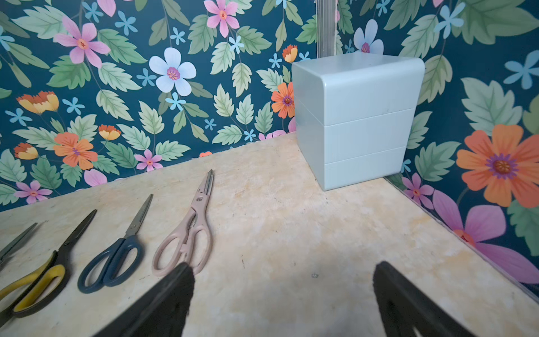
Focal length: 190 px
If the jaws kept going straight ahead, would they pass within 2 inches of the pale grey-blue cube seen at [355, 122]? No.
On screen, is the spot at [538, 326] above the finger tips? No.
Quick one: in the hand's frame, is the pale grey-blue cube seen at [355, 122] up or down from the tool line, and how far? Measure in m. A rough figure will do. Up by 0.02 metres.
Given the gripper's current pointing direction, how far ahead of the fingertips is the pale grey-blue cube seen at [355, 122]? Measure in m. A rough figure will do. 0.20 metres.
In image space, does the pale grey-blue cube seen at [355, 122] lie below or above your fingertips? Above.
